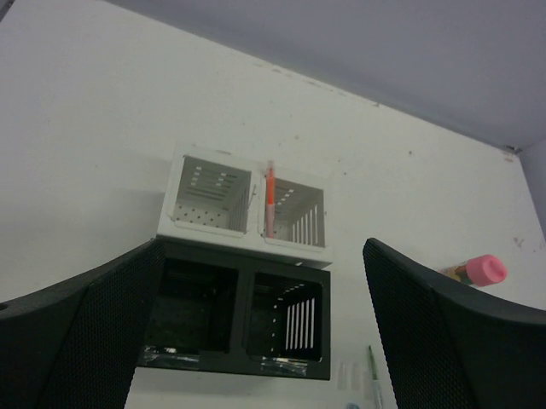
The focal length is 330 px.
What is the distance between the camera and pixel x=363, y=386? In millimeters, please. 457
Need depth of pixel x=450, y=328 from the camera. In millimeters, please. 80
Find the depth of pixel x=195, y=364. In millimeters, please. 276
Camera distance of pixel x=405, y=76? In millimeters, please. 701
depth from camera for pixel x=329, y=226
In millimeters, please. 382
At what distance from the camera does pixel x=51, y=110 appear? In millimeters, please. 447
